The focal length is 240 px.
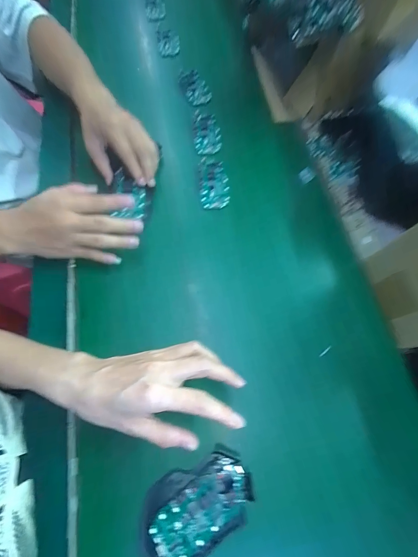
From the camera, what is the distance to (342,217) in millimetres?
381

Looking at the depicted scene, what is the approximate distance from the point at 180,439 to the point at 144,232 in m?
0.38

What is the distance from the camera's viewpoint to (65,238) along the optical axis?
0.30 m

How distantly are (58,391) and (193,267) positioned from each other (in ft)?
1.36

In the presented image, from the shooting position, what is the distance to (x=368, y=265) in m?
0.34

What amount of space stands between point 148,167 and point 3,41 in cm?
31.7

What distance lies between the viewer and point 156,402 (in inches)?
7.60

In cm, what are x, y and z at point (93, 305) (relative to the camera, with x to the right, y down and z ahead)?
(-28.3, 6.7, 59.8)

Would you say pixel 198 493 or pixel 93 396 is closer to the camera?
pixel 93 396

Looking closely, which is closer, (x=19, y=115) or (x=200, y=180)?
(x=200, y=180)

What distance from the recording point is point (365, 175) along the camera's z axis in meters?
0.40

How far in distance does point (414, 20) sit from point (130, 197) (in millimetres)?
436

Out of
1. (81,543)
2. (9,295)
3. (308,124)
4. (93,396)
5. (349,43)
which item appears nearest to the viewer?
(93,396)

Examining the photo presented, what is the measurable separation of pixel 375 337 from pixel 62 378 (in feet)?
1.39

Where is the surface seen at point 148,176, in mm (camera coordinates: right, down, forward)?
(-92, -153, 372)

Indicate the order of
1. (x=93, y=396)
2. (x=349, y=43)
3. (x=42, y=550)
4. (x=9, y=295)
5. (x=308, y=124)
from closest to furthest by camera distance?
1. (x=93, y=396)
2. (x=42, y=550)
3. (x=349, y=43)
4. (x=308, y=124)
5. (x=9, y=295)

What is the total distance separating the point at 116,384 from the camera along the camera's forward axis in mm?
205

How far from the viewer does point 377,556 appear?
0.26m

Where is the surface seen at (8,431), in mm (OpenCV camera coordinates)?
(-175, 134, 211)

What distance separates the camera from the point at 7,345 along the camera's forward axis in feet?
0.83

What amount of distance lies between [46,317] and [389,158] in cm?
60.2

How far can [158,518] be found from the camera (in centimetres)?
23.2

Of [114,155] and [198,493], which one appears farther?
[114,155]
